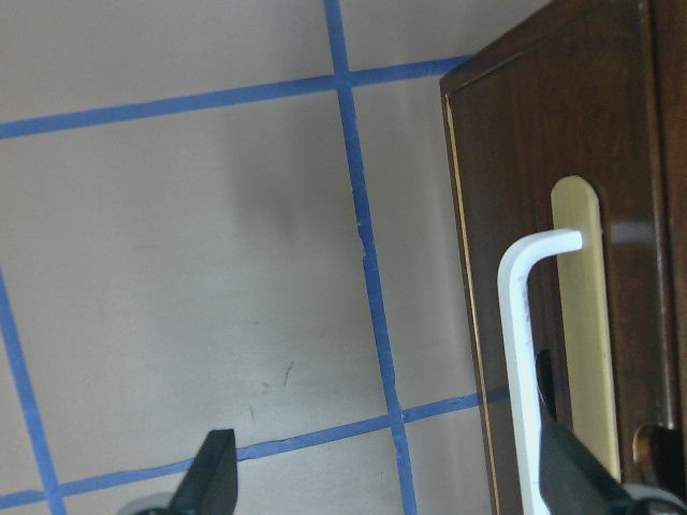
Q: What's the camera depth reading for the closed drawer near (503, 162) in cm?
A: Its depth is about 26.0 centimetres.
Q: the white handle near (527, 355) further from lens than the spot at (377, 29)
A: no
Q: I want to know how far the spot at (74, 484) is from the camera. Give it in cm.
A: It's about 34.2 centimetres away.
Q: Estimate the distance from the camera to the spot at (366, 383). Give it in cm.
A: It's 35.8 centimetres away.
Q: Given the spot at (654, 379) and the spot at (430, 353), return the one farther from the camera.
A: I'd go with the spot at (430, 353).
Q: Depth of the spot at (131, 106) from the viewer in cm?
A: The depth is 31.3 centimetres.
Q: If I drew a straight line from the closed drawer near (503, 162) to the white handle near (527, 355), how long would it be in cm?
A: I get 10.5 centimetres.
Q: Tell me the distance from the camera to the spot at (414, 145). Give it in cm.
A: I'd say 33.8 centimetres.
